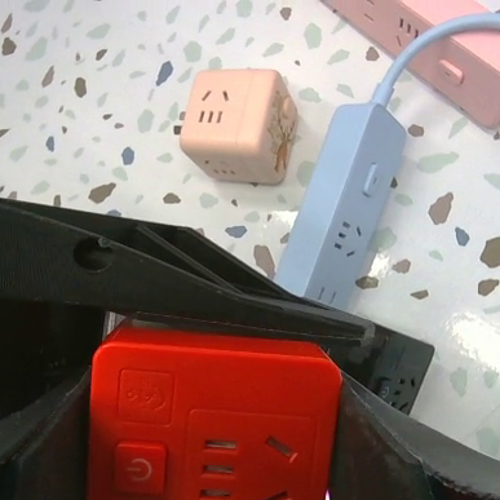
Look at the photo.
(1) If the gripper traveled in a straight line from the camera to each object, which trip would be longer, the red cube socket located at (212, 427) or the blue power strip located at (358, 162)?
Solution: the blue power strip
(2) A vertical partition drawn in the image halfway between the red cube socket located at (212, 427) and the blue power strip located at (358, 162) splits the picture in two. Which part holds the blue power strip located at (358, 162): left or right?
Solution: right
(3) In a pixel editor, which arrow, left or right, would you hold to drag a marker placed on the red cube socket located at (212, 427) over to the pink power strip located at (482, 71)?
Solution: right
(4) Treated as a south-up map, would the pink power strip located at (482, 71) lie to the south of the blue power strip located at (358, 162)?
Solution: yes
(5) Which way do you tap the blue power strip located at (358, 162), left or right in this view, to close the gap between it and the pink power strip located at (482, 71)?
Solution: right
